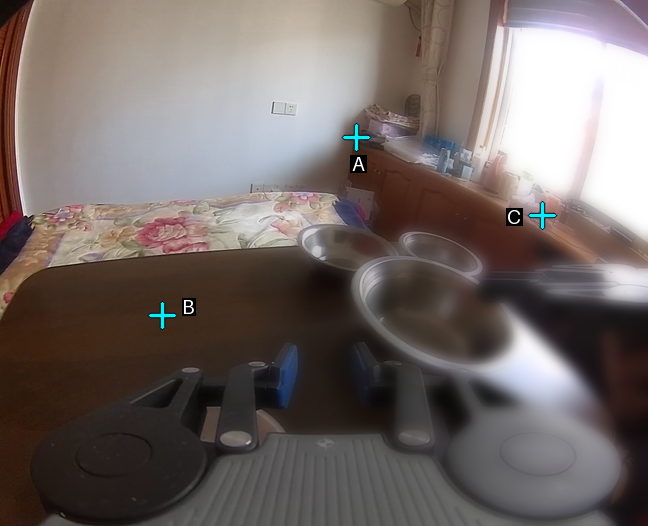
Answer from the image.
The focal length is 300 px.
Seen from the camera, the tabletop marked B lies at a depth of 28 centimeters.
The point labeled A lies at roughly 219 centimeters from the camera.
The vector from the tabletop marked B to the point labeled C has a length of 160 centimeters.
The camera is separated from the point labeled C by 121 centimeters.
